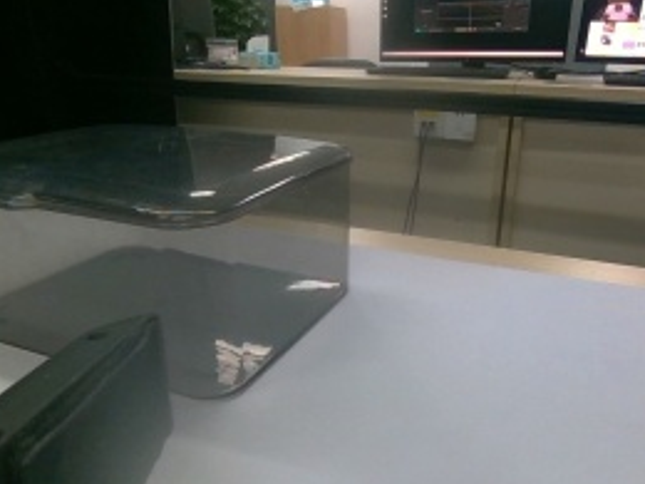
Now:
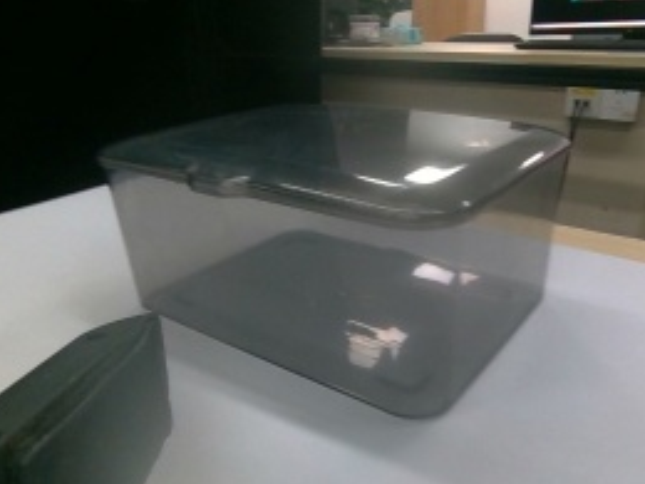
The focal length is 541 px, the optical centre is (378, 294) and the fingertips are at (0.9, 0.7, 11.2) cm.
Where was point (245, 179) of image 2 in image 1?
[34, 192]
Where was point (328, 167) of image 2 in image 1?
[116, 179]
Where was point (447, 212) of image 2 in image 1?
[214, 213]
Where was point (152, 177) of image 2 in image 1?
out of view
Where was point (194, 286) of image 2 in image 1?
[10, 304]
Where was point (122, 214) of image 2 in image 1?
out of view
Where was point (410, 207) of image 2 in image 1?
[181, 209]
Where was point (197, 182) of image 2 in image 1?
out of view
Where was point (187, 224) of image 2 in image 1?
out of view
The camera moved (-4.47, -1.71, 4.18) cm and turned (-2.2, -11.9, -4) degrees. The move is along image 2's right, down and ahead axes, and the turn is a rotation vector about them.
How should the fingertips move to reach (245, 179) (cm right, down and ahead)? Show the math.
In image 1: (34, 192)
Lens distortion: small
With the camera's turn undone = (34, 192) rotated by (2.2, 11.9, 4) degrees = (181, 163)
Parallax in x = 181 − 245 = -64 px
Pixels from centre = 181 − 378 = -197 px
Depth = (focal length × move right − pixels from centre × move ahead) / parallax = (541 × (-4.47) − (-197) × 4.18) / (-64) = (-2418.27 − (-823.46)) / (-64) = -1594.81 / (-64) = 24.9 cm
Right of the camera = (x − centre x) × depth / focal length = (245 − 378) × 24.9 / 541 = -6.1 cm
Down from the camera = (y − centre y) × depth / focal length = (179 − 294) × 24.9 / 541 = -5.3 cm
Offset = (right, down, depth) − fingertips = (-6.1, -5.3, 24.9) − (0.9, 0.7, 11.2) = (-7.0, -6.0, 13.7) cm
Between the fingers? no
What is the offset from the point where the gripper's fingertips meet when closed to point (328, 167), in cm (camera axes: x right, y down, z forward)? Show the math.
In image 1: (116, 179)
Lens distortion: small
With the camera's turn undone = (116, 179) rotated by (2.2, 11.9, 4) degrees = (251, 153)
Parallax in x = 251 − 328 = -77 px
Pixels from centre = 251 − 378 = -127 px
Depth = (focal length × move right − pixels from centre × move ahead) / parallax = (541 × (-4.47) − (-127) × 4.18) / (-77) = (-2418.27 − (-530.86)) / (-77) = -1887.41 / (-77) = 24.5 cm
Right of the camera = (x − centre x) × depth / focal length = (328 − 378) × 24.5 / 541 = -2.3 cm
Down from the camera = (y − centre y) × depth / focal length = (167 − 294) × 24.5 / 541 = -5.8 cm
Offset = (right, down, depth) − fingertips = (-2.3, -5.8, 24.5) − (0.9, 0.7, 11.2) = (-3.2, -6.5, 13.3) cm
Between the fingers? no
